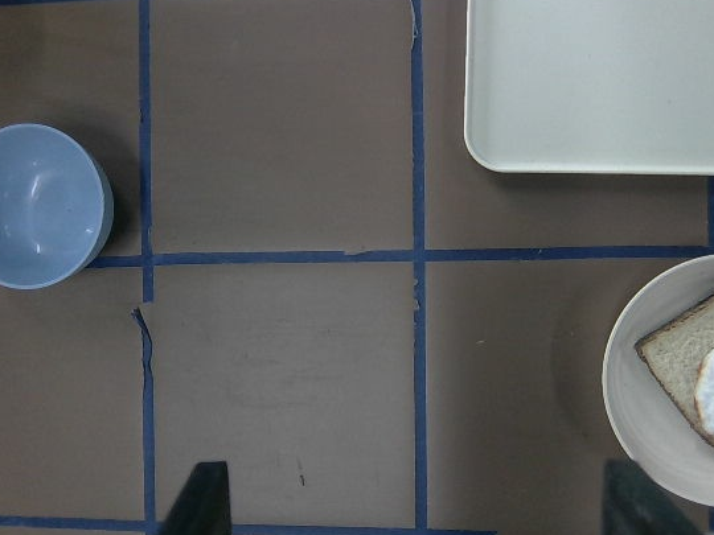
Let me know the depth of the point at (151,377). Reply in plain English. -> That's 54.8 cm.
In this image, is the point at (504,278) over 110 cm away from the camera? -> No
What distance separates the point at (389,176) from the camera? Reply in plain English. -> Approximately 52.3 cm.
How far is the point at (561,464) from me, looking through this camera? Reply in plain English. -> About 51.4 cm from the camera.
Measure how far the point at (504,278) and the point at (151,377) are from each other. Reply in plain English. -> Roughly 32.0 cm.
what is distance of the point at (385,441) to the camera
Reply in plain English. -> About 52.8 cm.
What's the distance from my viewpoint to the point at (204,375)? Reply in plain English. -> 54.3 cm from the camera.
